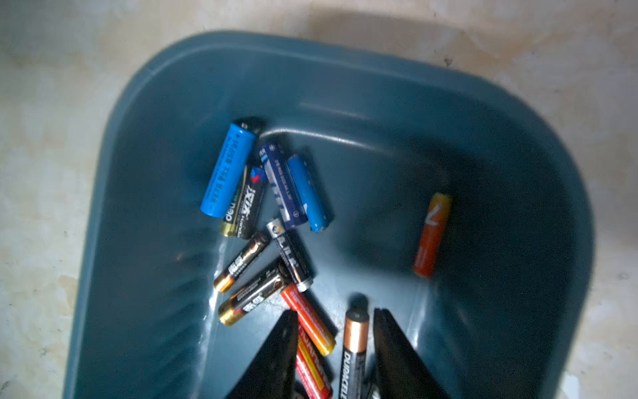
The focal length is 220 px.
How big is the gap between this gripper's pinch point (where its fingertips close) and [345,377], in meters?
0.063

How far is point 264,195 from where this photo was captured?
0.137 m

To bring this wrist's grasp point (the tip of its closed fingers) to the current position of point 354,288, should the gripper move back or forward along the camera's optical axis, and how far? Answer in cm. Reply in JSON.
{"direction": "forward", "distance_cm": 4.0}

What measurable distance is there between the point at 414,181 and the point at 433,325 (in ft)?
0.257

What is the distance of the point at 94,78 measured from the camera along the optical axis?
6.22 inches

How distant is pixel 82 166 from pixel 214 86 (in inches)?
5.99

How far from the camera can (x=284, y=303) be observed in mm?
140

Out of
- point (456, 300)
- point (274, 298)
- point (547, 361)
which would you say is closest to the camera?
point (547, 361)

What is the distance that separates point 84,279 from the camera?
0.080m

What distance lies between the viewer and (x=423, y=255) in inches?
4.89

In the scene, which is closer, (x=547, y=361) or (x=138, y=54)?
(x=547, y=361)

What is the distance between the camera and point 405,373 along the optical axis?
0.201 ft

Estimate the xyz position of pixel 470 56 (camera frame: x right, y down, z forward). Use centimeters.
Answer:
(8.0, -7.1, 12.2)

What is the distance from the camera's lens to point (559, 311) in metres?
0.066

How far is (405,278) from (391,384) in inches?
2.52

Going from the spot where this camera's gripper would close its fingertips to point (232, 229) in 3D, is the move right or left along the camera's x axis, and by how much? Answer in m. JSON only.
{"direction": "left", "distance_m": 0.061}

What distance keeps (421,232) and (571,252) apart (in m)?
0.066

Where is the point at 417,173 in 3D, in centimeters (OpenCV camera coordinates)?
(5.3, -1.2, 12.6)

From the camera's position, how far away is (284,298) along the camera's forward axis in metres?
0.137

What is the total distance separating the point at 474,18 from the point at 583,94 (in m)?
0.067

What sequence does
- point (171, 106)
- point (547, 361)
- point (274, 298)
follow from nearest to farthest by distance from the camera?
point (547, 361) < point (171, 106) < point (274, 298)

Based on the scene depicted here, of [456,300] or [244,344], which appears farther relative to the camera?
[244,344]

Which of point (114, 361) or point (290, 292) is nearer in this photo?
point (114, 361)

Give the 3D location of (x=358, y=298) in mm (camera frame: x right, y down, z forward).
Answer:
(21, 57, 134)

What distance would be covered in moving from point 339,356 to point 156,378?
3.99 inches

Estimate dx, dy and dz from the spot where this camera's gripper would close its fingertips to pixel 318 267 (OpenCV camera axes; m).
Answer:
(-0.008, -0.011, 0.042)

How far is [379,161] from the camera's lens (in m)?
0.128
